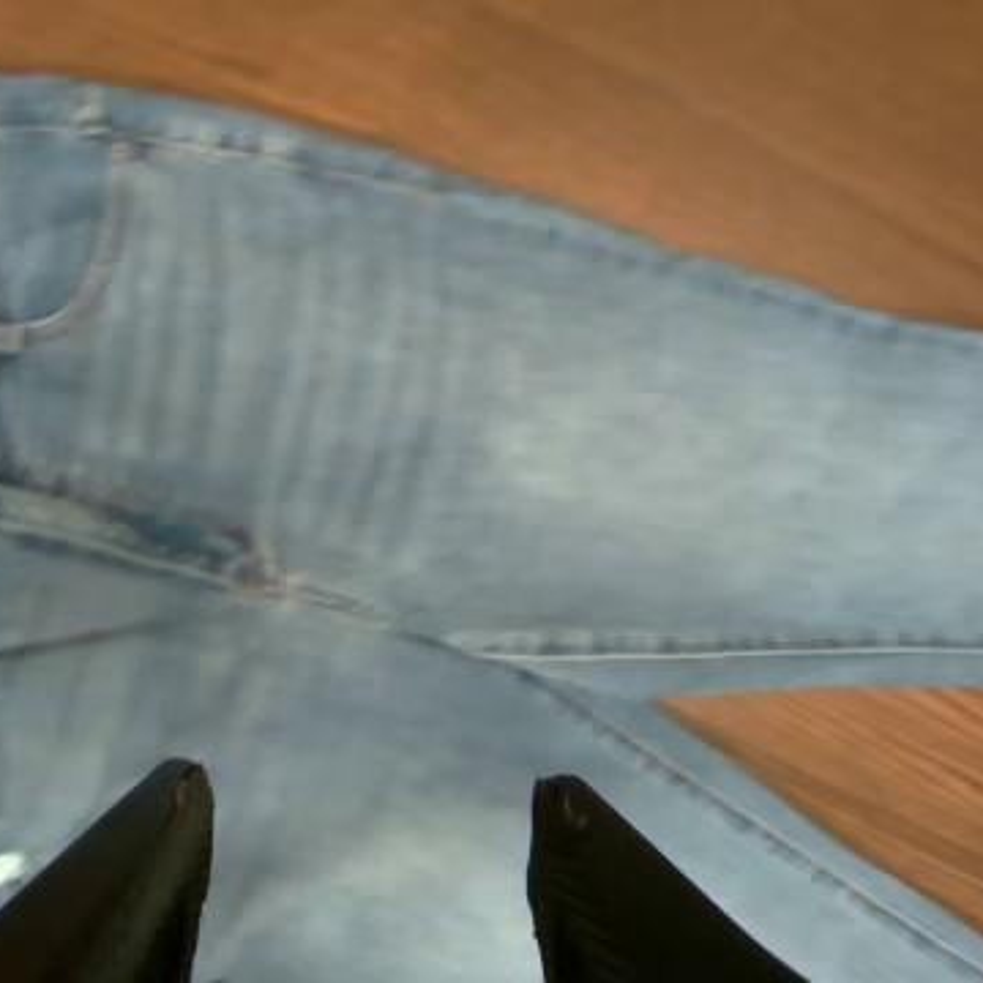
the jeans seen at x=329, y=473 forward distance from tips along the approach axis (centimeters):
31.9
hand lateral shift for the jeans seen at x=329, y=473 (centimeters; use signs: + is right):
-2.3
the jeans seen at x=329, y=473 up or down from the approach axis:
down
